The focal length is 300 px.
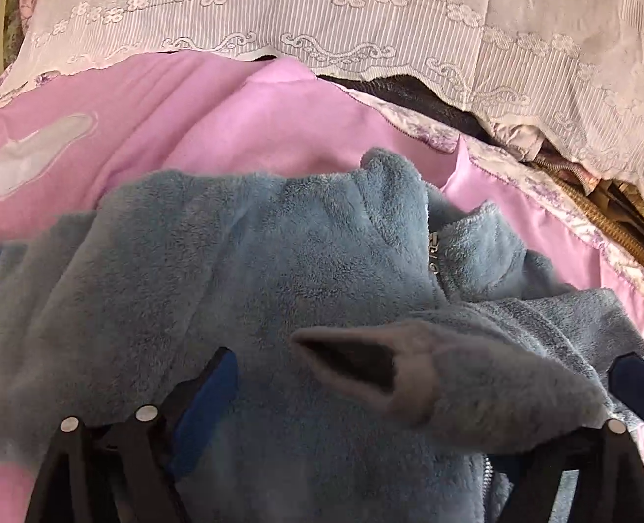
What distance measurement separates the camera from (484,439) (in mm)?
62

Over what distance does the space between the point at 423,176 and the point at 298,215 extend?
0.164m

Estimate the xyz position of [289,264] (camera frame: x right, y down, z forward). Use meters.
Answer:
(-0.016, 0.002, 0.149)

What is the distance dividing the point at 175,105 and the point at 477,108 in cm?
42.4

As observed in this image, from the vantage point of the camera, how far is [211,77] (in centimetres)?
28.5

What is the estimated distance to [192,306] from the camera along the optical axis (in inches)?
4.43

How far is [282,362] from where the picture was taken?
0.118m

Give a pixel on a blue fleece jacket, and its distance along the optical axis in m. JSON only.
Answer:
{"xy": [297, 255], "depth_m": 0.154}

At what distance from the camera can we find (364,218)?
174 millimetres

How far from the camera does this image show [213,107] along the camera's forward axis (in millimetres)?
220

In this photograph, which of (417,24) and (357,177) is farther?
(417,24)

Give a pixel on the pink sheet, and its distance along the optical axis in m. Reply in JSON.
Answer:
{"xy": [149, 112], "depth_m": 0.229}

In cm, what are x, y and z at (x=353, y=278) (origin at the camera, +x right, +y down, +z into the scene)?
(1.7, 0.9, 15.7)

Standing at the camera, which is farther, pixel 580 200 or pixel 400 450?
pixel 580 200

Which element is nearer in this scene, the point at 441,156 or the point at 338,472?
the point at 338,472

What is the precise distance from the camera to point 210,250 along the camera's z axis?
12.8 cm

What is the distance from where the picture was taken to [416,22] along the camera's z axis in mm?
329

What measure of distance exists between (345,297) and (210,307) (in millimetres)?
65

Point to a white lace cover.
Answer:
[395,9]

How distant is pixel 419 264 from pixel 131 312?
0.519 feet
